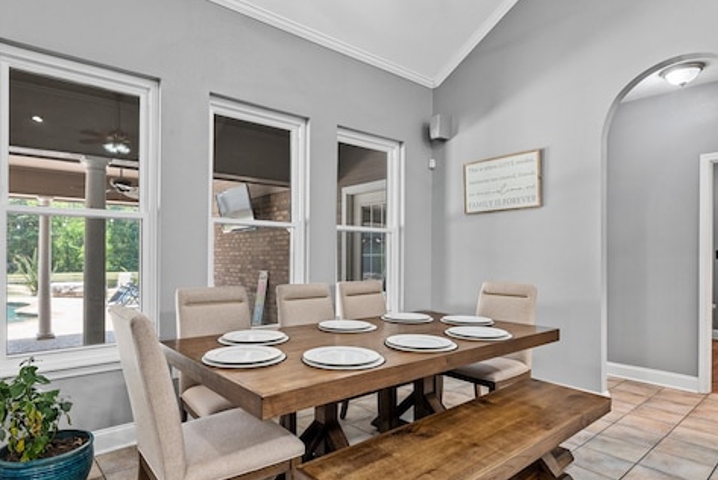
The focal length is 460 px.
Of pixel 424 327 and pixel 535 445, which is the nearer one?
pixel 535 445

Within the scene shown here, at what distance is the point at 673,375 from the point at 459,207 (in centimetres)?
241

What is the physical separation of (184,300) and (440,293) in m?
2.86

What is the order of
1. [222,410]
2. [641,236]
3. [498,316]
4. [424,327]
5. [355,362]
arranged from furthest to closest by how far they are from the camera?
[641,236] > [498,316] > [424,327] > [222,410] > [355,362]

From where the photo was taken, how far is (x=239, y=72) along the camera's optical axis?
3379 mm

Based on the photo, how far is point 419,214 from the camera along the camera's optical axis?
4.76m

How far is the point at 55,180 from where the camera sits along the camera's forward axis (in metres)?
2.67

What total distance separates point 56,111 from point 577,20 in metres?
3.86

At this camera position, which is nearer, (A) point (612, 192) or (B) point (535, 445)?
(B) point (535, 445)

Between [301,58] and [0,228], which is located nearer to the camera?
[0,228]

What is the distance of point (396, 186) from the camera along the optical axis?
467 centimetres

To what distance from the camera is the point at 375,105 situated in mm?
4358

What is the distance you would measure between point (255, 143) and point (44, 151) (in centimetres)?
148

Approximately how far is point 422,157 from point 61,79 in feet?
10.6

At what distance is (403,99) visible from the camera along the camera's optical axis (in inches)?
182

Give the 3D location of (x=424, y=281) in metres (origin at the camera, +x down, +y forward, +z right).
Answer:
(0.44, 4.77, 0.67)

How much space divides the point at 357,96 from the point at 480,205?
1530 millimetres

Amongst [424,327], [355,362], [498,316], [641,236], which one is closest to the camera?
[355,362]

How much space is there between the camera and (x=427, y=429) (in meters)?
1.89

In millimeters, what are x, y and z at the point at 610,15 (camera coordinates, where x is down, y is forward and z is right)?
(-1701, 3647, 1910)

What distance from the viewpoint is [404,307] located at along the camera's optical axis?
15.1 ft

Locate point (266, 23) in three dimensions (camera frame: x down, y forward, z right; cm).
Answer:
(-166, 354, -72)

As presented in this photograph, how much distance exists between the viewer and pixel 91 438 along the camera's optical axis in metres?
2.21
